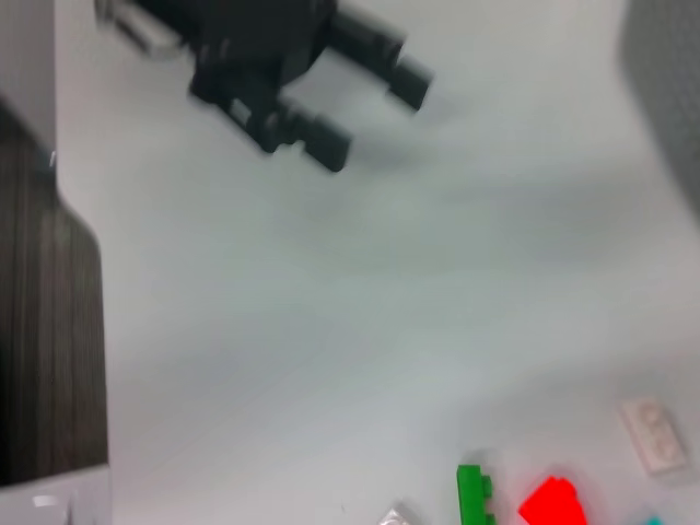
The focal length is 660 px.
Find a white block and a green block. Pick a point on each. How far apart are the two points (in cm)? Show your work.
White block: at (655, 432), depth: about 29.9 cm
Green block: at (476, 493), depth: about 28.6 cm
Gap in the image plane: about 8.5 cm
Depth gap = 29.9 - 28.6 = 1.3 cm
Straight-line distance = sqrt(gap in the image plane^2 + depth gap^2) = sqrt(8.5^2 + 1.3^2) = 8.6 cm
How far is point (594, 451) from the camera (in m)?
0.30
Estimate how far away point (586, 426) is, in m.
0.31
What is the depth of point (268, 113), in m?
0.28
